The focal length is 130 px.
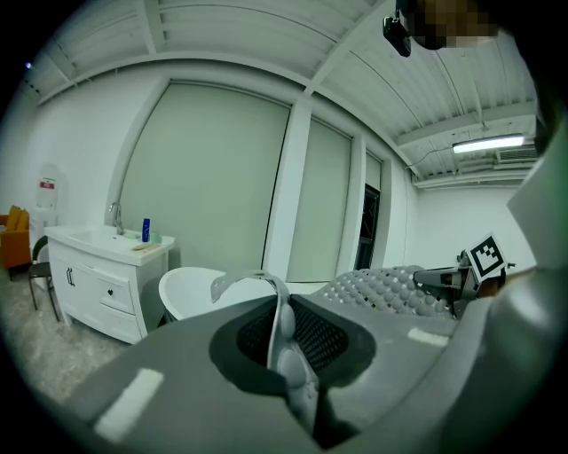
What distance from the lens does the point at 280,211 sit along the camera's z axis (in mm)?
1134

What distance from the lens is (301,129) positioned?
1164mm

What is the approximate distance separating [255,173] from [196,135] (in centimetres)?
65.1

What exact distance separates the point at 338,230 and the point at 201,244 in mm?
1441

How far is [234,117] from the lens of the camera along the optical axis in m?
1.02

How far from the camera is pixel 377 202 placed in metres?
1.82

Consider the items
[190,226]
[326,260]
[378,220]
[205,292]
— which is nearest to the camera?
[205,292]

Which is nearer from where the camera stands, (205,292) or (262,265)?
(205,292)

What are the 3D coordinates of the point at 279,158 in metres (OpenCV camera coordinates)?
(-0.065, -0.676, 1.224)

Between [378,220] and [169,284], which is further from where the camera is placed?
[378,220]

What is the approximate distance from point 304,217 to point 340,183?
0.65m

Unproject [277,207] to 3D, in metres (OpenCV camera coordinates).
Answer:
(-0.071, -0.171, 1.120)

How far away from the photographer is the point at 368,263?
1.81 metres

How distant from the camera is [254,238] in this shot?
46.82 inches

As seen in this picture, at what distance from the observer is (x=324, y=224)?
4.766ft

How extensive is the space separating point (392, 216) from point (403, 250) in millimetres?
701

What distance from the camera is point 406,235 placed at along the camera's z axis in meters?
1.84

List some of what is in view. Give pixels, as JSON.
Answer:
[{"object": "ceiling lamp", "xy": [485, 143]}]
